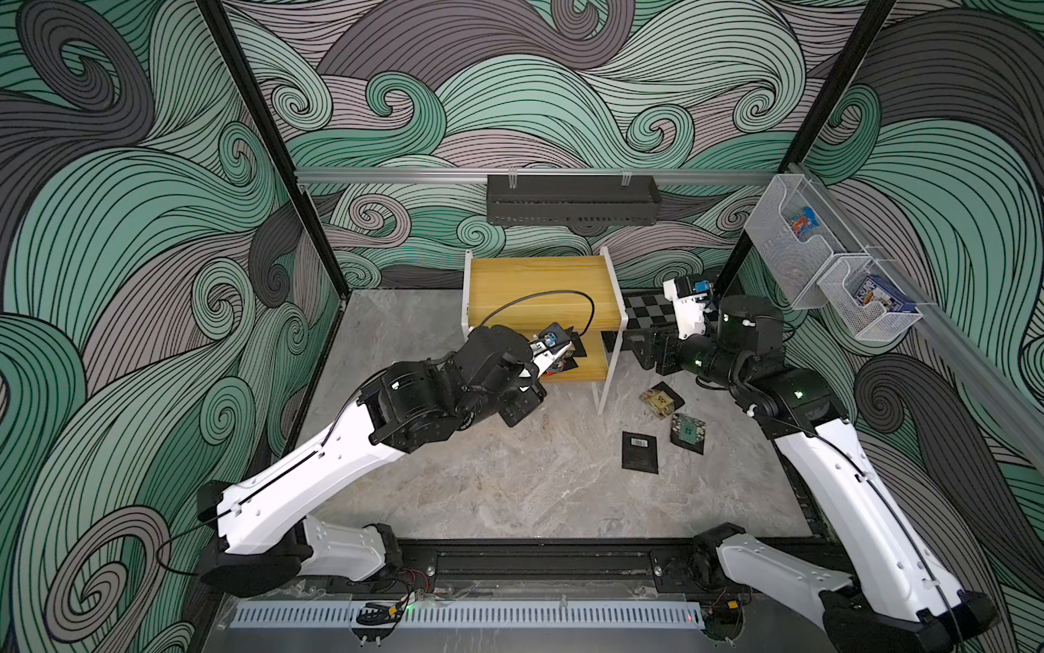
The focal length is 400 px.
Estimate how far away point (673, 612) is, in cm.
71.0
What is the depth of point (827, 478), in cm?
41.4
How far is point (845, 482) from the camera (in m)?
0.403
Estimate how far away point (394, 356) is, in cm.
108.0
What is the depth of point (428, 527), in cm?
80.7
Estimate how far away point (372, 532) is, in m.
0.636
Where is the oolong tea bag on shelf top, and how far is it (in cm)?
(658, 402), 97.6 cm
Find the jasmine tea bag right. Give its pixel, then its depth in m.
(688, 432), 0.929 m
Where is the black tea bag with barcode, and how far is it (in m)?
(639, 451), 0.904 m
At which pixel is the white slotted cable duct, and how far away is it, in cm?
(589, 612), 71.0 cm
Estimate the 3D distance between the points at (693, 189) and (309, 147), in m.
0.956
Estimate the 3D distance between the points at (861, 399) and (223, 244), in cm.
127.9
